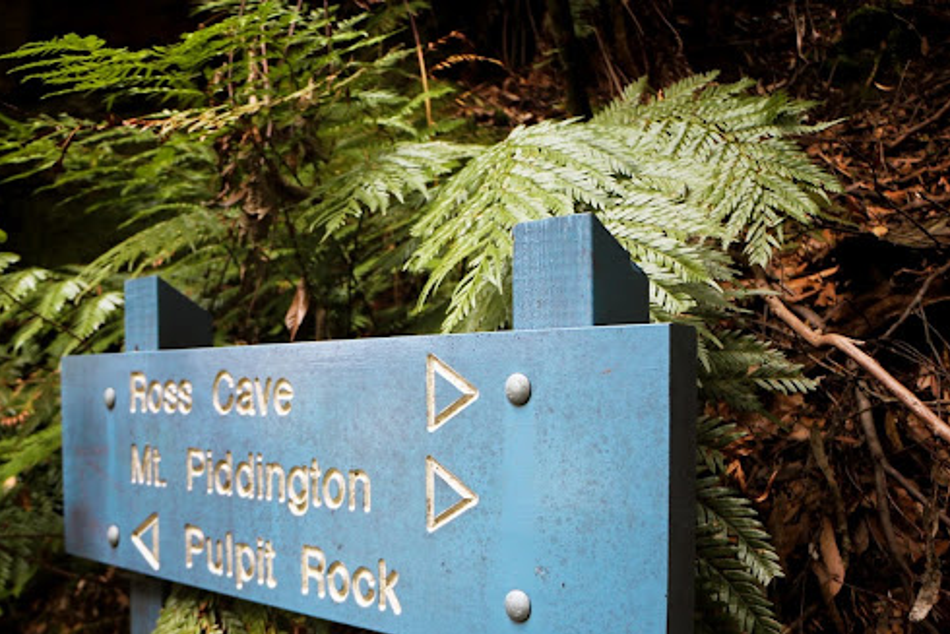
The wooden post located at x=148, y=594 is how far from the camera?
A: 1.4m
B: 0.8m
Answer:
A: 1.4m
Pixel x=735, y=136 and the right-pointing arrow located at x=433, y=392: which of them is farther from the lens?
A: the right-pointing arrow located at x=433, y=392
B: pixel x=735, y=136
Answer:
B: pixel x=735, y=136
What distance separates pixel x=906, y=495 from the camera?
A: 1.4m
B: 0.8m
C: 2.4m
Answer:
A: 1.4m
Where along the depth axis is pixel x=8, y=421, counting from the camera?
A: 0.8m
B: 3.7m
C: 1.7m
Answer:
C: 1.7m
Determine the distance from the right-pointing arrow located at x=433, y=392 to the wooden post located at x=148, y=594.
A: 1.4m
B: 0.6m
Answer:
B: 0.6m
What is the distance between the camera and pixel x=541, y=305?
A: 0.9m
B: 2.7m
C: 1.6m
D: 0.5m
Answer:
A: 0.9m
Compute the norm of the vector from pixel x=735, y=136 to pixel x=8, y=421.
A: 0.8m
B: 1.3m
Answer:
B: 1.3m
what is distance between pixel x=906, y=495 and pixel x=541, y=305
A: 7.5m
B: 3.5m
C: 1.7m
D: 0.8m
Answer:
D: 0.8m
